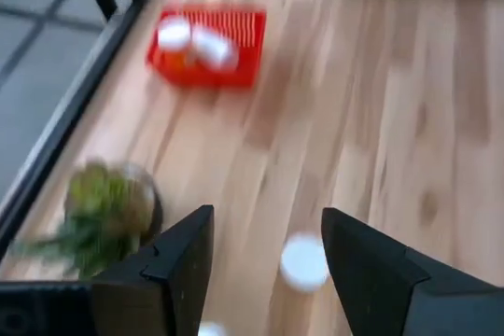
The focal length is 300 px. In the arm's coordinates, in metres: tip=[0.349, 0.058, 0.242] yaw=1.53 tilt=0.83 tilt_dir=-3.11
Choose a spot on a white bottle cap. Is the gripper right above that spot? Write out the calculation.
White bottle cap: pixel (303, 261)
Spot straight below the gripper: (273, 293)
Error right in the image ~ 0.028 m
Error up in the image ~ 0.020 m
Image right, in the arm's axes = (cos(yaw), sin(yaw)) = (cos(1.53), sin(1.53)) = (0.041, 0.999)
Image up, in the arm's axes = (-sin(yaw), cos(yaw)) = (-0.999, 0.041)
Move = error right * image right + error up * image up = 0.028 * (0.041, 0.999) + 0.020 * (-0.999, 0.041) = (-0.019, 0.029) m
New position = tip + move = (0.349, 0.058) + (-0.019, 0.029) = (0.330, 0.087) m
Distance to move = sqrt((-0.019)**2 + 0.029**2) = 0.035 m
Lined up (within 0.02 m)? 0.035 >= 0.02, so no
